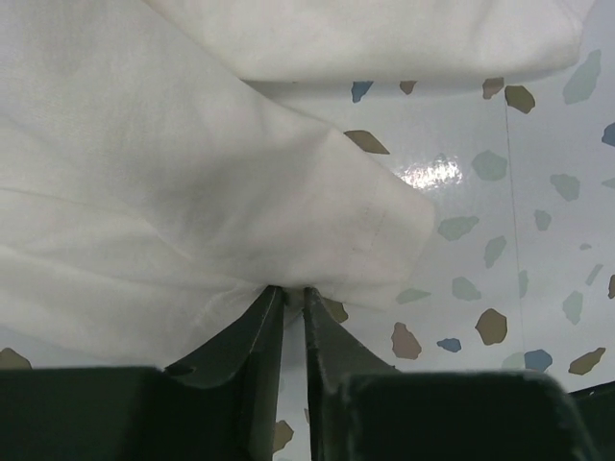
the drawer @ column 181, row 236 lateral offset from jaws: Not in frame.
